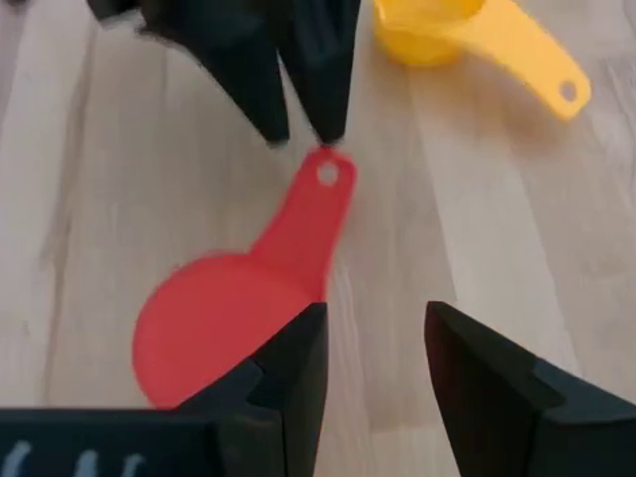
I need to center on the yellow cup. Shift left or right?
Right
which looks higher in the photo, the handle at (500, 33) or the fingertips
The handle at (500, 33)
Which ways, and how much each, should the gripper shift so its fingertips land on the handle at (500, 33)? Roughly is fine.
Right: 3 inches, up: 3 inches, forward: 6 inches
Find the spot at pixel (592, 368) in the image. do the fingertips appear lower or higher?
Higher
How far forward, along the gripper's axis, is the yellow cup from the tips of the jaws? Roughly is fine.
About 6 inches
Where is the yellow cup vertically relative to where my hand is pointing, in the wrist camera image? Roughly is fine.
Up: 3 inches
